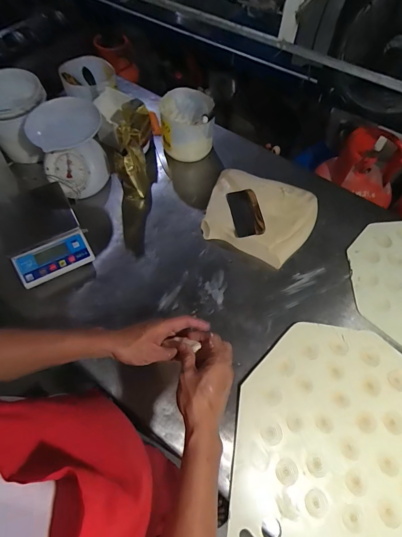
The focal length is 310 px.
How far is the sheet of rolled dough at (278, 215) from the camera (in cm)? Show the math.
Edge pixels: (210, 197), (311, 233)
Physical size: about 30.0 cm
Size in the image = sqrt((311 - 210)^2 + (233 - 197)^2) = 107 px
Distance = focal length * physical size / size in the image = 310 * 30.0 / 107 = 86.9 cm
